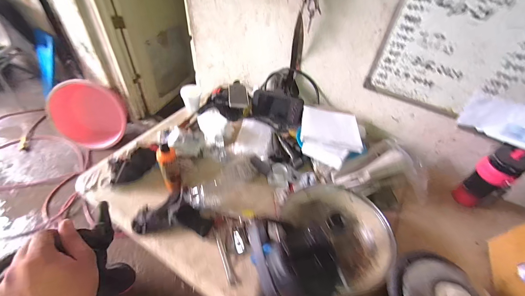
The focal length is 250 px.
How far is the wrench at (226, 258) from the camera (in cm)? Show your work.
Edge pixels: (218, 231), (233, 285)
Real size across the line of sight ~ 14.5 cm
Apparent size = sqrt((233 - 218)**2 + (285 - 231)**2) = 56 px
Distance from the camera = focal length * real size / apparent size = 250 * 14.5 / 56 = 64.7 cm
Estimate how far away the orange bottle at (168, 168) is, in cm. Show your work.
Edge pixels: (163, 143), (175, 191)
Real size across the line of sight ~ 14.3 cm
Apparent size = sqrt((175 - 163)**2 + (191 - 143)**2) = 49 px
Distance from the camera = focal length * real size / apparent size = 250 * 14.3 / 49 = 73.0 cm
